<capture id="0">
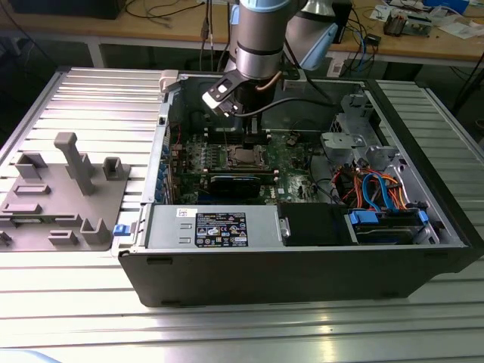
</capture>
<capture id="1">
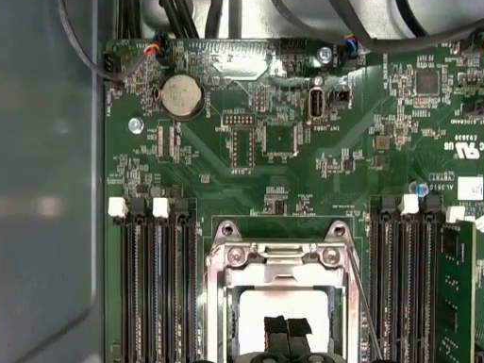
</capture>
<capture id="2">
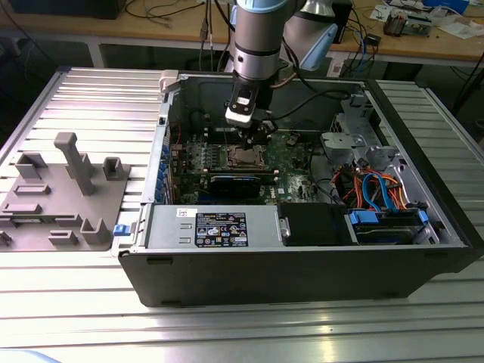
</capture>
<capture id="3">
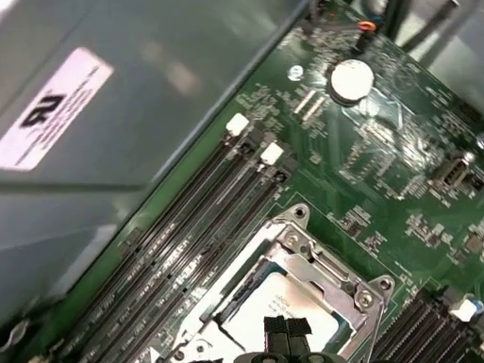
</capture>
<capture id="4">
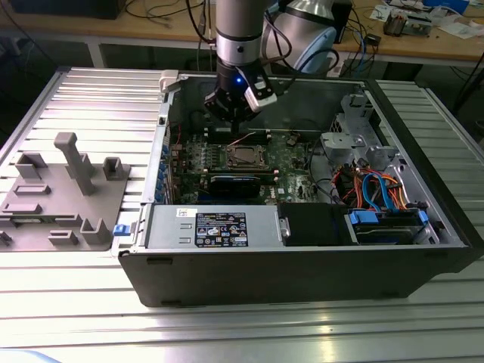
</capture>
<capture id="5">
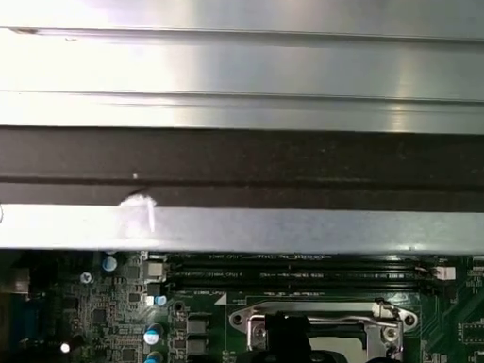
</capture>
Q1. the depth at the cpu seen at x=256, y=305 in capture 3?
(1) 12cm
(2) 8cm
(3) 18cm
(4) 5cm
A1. 3

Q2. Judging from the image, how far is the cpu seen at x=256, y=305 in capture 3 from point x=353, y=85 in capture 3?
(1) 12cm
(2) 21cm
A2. 1

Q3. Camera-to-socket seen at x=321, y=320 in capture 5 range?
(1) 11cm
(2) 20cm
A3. 2

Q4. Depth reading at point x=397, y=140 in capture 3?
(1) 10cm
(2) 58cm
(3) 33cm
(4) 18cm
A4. 4

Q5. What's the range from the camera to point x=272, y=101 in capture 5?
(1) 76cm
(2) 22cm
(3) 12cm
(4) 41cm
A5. 2

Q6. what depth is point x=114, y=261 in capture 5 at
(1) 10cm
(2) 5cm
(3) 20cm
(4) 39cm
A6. 3

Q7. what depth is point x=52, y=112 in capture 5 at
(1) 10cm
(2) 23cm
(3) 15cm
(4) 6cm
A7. 2

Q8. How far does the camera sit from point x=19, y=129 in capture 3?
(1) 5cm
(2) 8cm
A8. 2

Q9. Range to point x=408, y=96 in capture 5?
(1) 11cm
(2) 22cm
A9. 2

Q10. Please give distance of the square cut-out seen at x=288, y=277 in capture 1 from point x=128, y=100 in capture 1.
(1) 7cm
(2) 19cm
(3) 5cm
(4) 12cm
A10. 4

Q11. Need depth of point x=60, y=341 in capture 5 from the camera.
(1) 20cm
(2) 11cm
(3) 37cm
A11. 1

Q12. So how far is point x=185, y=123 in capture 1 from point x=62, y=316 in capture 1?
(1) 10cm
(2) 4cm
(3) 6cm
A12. 1

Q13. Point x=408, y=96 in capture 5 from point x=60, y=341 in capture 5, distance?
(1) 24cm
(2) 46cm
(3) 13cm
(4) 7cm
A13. 1

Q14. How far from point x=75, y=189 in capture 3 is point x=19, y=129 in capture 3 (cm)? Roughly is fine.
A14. 4cm

